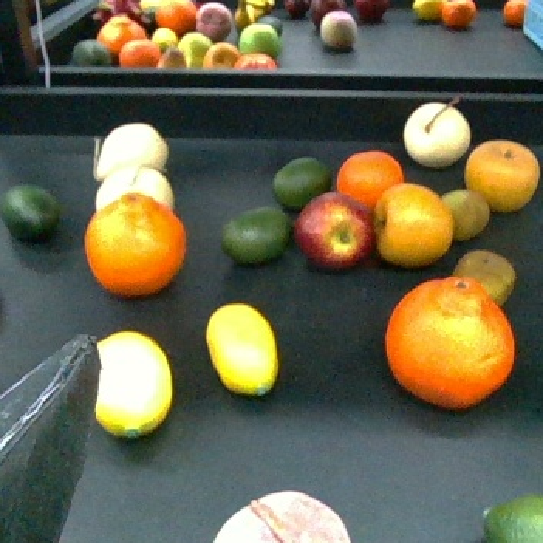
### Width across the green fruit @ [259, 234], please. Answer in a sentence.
I'd put it at 0.081 m.

